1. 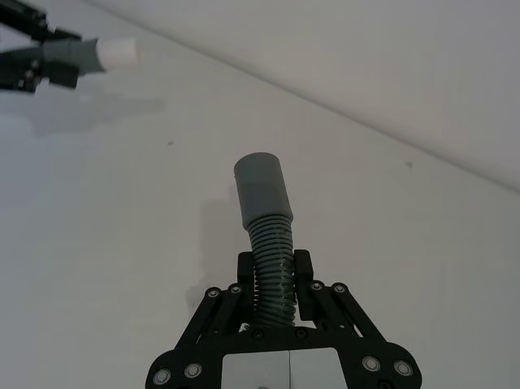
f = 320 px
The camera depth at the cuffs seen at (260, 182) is 17 centimeters.
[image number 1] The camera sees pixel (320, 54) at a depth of 37 centimeters.
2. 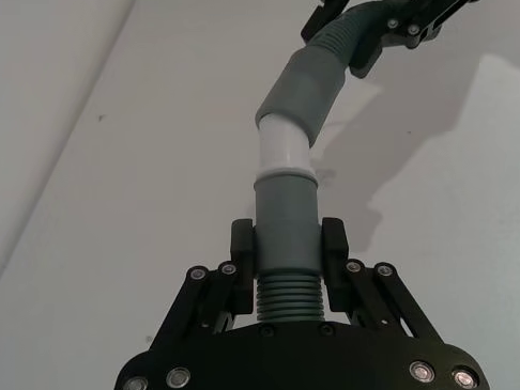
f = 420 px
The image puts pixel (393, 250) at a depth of 32 centimeters.
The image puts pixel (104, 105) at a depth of 53 centimeters.
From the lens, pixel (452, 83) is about 41 centimeters away.
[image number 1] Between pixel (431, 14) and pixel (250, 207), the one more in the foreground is pixel (250, 207).
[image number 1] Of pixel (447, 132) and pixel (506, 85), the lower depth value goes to pixel (506, 85).
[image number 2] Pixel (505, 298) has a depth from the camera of 28 centimeters.
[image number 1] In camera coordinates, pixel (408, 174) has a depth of 34 centimeters.
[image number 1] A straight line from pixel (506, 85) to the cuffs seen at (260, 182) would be 29 centimeters long.
